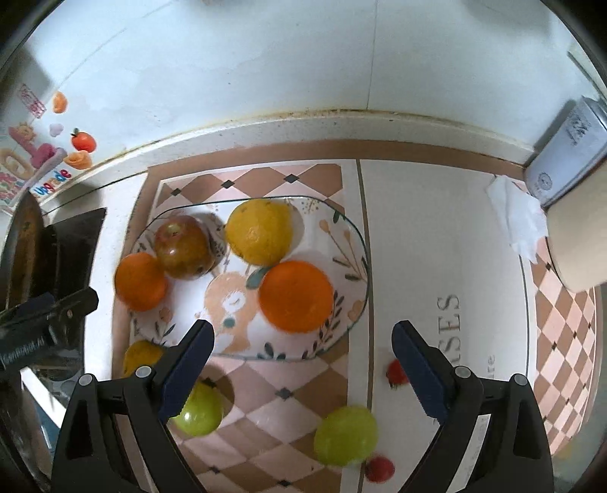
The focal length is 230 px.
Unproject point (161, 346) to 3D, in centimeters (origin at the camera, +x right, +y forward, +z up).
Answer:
(-14.5, 20.0, -9.1)

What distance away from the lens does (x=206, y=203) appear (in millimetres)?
242

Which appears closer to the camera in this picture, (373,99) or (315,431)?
(315,431)

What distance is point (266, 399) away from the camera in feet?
0.659

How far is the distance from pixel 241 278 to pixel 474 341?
261 mm

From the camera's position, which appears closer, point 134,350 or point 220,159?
point 134,350

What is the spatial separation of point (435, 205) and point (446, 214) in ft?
0.058

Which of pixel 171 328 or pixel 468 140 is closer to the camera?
pixel 171 328

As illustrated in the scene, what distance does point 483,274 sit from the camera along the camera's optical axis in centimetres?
21.2

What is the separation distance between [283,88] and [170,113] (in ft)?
0.499

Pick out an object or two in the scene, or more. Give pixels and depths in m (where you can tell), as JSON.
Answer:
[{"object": "beige container", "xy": [581, 243]}, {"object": "crumpled white tissue", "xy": [519, 220]}, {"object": "flower-patterned plate", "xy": [341, 246], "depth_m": 0.222}, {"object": "grey tin", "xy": [562, 159]}]

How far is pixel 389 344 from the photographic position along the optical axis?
20.6 centimetres

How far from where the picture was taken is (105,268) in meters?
0.269

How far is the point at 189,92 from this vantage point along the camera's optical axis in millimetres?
205

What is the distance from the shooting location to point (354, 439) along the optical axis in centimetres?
14.3

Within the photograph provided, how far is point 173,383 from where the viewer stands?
6.7cm

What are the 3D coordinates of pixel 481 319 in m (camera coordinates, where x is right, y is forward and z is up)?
(0.199, 0.198, -0.068)

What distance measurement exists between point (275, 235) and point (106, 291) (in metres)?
0.284
